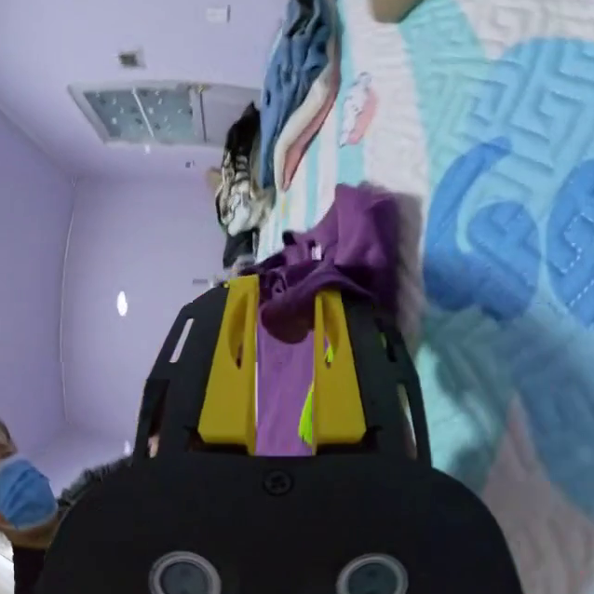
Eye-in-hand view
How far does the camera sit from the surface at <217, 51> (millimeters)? Around 1018 millimeters.
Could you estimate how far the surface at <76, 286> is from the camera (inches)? Around 98.2 inches.
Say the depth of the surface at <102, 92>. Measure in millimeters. Around 1164 millimeters.
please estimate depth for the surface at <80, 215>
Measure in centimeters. Around 245.1 centimeters.
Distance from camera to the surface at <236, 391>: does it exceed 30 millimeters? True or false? True.
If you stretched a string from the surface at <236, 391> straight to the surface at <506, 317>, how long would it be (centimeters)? Around 10.8 centimeters.
